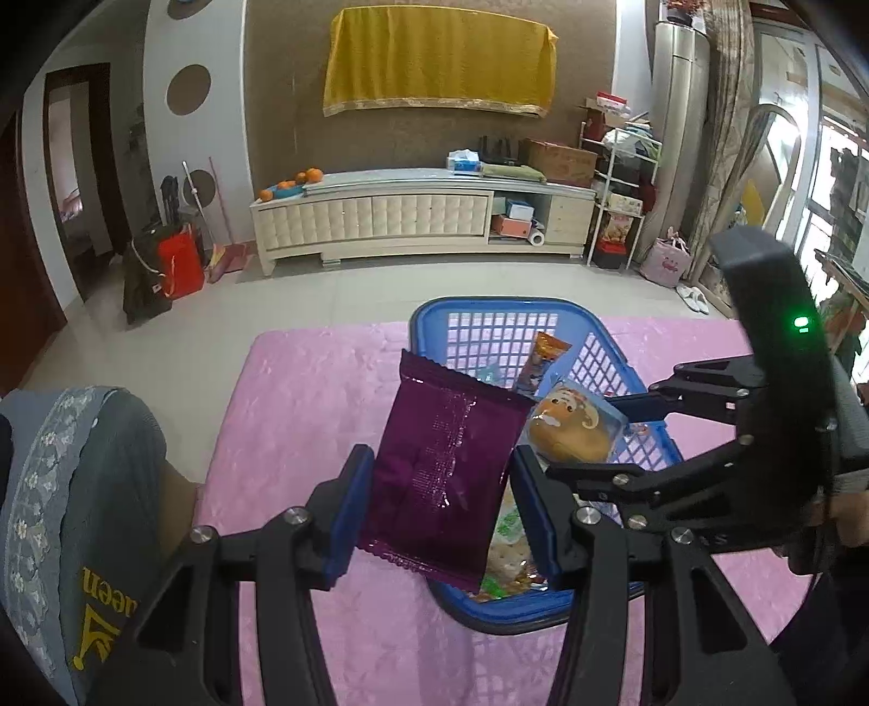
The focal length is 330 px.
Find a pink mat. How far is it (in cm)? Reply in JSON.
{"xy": [304, 391], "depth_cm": 37.4}
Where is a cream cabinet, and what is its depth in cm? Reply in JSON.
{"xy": [381, 218], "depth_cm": 138.7}
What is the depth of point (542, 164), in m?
1.375
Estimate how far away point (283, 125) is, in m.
1.249
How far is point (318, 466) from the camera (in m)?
0.303
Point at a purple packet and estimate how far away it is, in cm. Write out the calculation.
Location: (443, 478)
Opposite edges: (377, 454), (503, 491)
Apparent span = sqrt((503 - 377)^2 + (491 - 454)^2) = 131 px
Physical span: about 4.5 cm
Distance from the camera = focal length * physical span / apparent span = 330 * 4.5 / 131 = 11.3 cm
